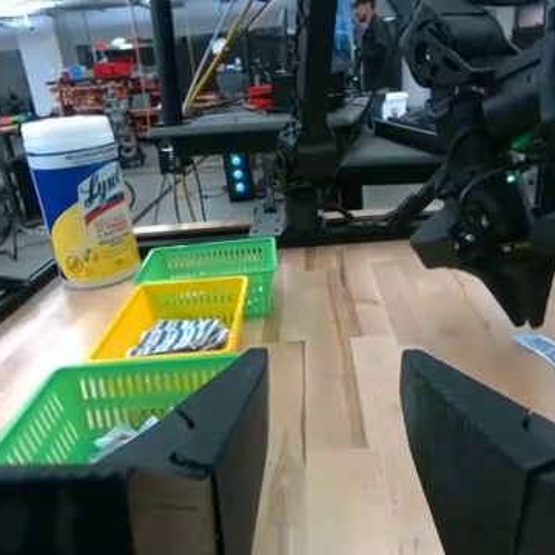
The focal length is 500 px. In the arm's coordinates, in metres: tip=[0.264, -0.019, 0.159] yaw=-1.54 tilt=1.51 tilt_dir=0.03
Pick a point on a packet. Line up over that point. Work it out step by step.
Packet: pixel (552, 352)
Going straight down, the gripper lands: below the image
Gap right in the image ≈ 0.224 m
Gap up in the image ≈ 0.321 m
Image right, in the arm's axes = (cos(yaw), sin(yaw)) = (cos(-1.54), sin(-1.54)) = (0.031, -1.000)
Image up, in the arm's axes = (-sin(yaw), cos(yaw)) = (1.000, 0.031)
Move = gap right · image right + gap up · image up = 0.224 · (0.031, -1.000) + 0.321 · (1.000, 0.031) = (0.328, -0.214) m
Target = tip + move = (0.264, -0.019) + (0.328, -0.214) = (0.592, -0.233) m
Length of the move = √(0.328² + (-0.214)²) = 0.392 m
Lined up to begin with (within 0.02 m)? 0.392 ≥ 0.02, so no
